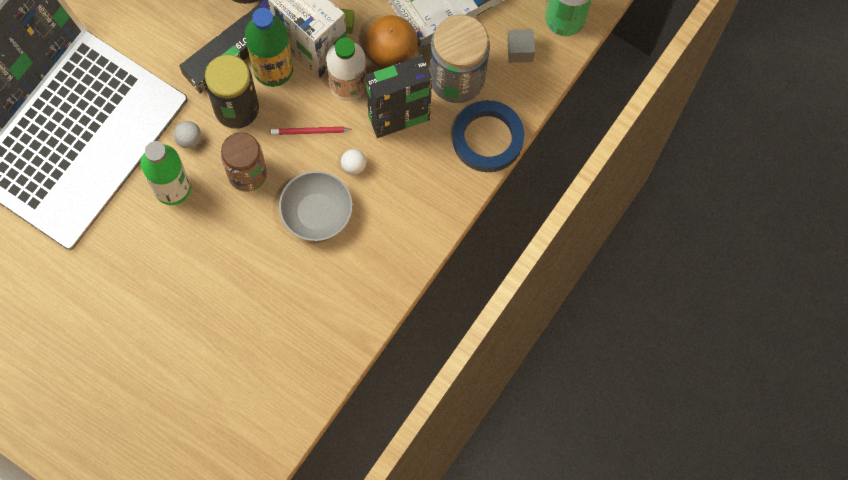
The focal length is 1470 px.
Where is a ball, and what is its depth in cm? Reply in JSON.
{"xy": [353, 161], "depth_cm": 226.7}
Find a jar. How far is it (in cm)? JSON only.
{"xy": [231, 91], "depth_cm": 218.7}
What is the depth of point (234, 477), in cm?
216.7
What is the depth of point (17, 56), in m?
2.246
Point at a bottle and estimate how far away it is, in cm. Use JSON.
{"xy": [346, 70], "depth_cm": 223.1}
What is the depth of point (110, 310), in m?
2.234
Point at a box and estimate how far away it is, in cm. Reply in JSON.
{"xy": [311, 29], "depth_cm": 220.7}
